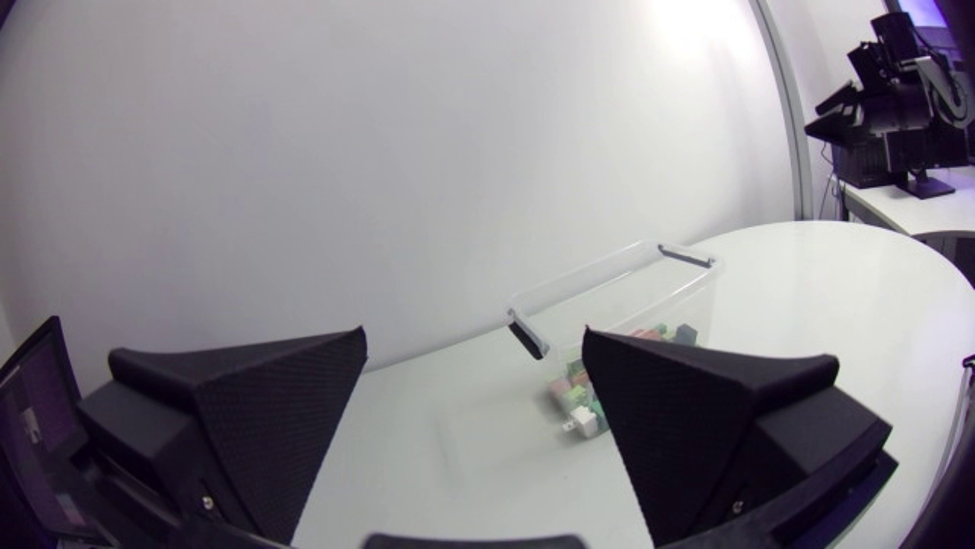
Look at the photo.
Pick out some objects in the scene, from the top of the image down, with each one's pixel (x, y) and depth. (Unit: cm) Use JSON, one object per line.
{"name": "clear plastic bin", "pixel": [649, 290], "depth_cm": 54.7}
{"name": "white power adapter", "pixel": [584, 420], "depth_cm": 38.5}

